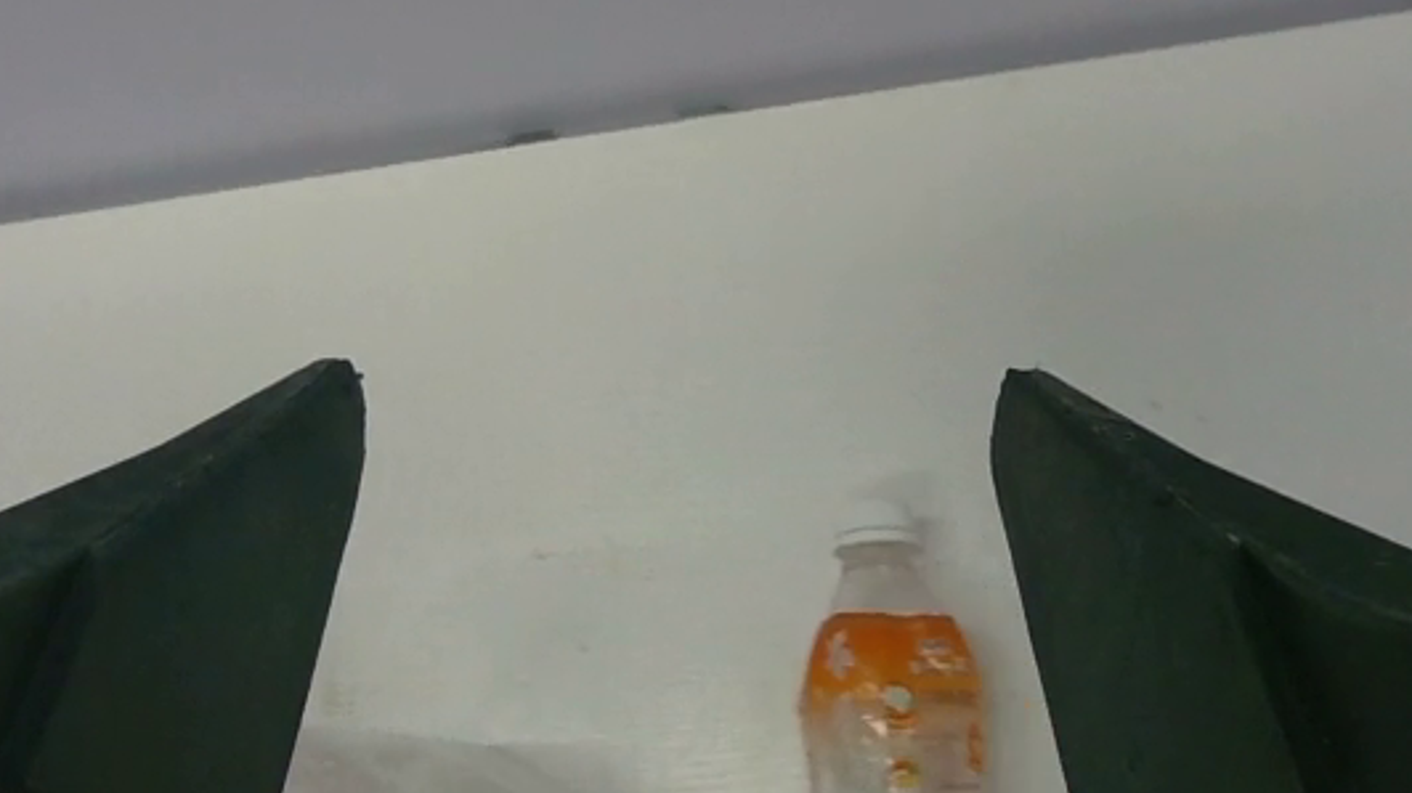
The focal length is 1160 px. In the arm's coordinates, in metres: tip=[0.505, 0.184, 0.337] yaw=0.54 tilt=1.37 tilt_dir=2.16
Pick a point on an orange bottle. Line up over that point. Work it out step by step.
Orange bottle: pixel (890, 693)
Spot straight below the gripper: (874, 670)
Offset right in the picture ≈ 0.005 m
Offset up in the picture ≈ -0.008 m
Picture right, in the arm's axes = (cos(yaw), sin(yaw)) = (cos(0.54), sin(0.54)) = (0.858, 0.514)
Picture up, in the arm's axes = (-sin(yaw), cos(yaw)) = (-0.514, 0.858)
Move = offset right × picture right + offset up × picture up = 0.005 × (0.858, 0.514) + (-0.008) × (-0.514, 0.858) = (0.008, -0.004) m
Target = tip + move = (0.505, 0.184) + (0.008, -0.004) = (0.513, 0.180) m
Distance to move = √(0.008² + (-0.004)²) = 0.009 m
Already lined up (within 0.02 m)? 0.009 < 0.02, so yes
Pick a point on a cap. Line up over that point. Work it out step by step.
Cap: pixel (882, 521)
Spot straight below the gripper: (874, 670)
Offset right in the picture ≈ 0.004 m
Offset up in the picture ≈ 0.056 m
Picture right, in the arm's axes = (cos(yaw), sin(yaw)) = (cos(0.54), sin(0.54)) = (0.858, 0.514)
Picture up, in the arm's axes = (-sin(yaw), cos(yaw)) = (-0.514, 0.858)
Move = offset right × picture right + offset up × picture up = 0.004 × (0.858, 0.514) + 0.056 × (-0.514, 0.858) = (-0.025, 0.050) m
Target = tip + move = (0.505, 0.184) + (-0.025, 0.050) = (0.480, 0.234) m
Distance to move = √((-0.025)² + 0.050²) = 0.056 m
Already lined up (within 0.02 m)? 0.056 ≥ 0.02, so no
